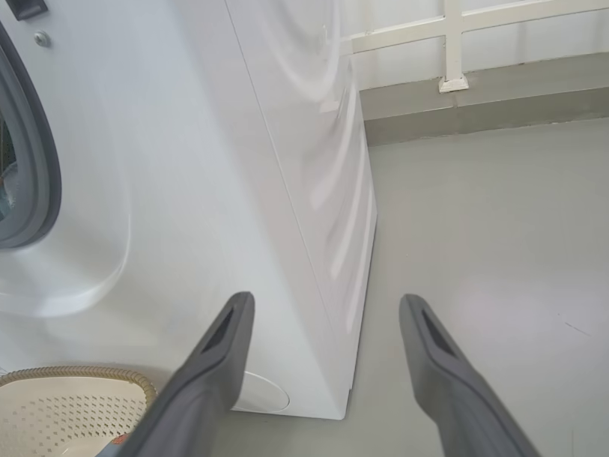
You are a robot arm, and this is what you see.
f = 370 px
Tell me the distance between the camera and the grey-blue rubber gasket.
About 11 in from the camera.
